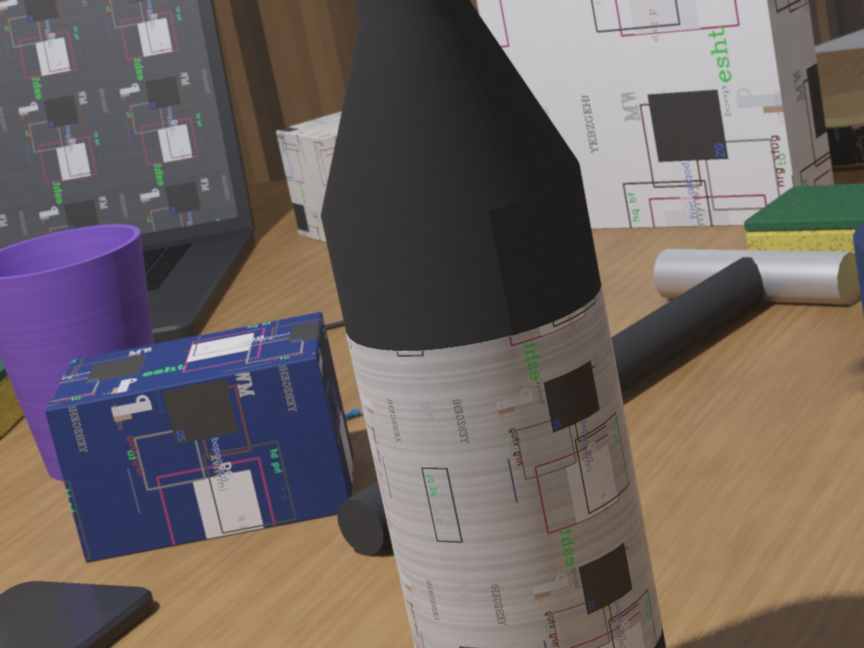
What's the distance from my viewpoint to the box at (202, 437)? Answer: 83.2 centimetres
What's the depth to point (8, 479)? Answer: 97.9 centimetres
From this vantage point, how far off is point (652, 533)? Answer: 76.0 centimetres
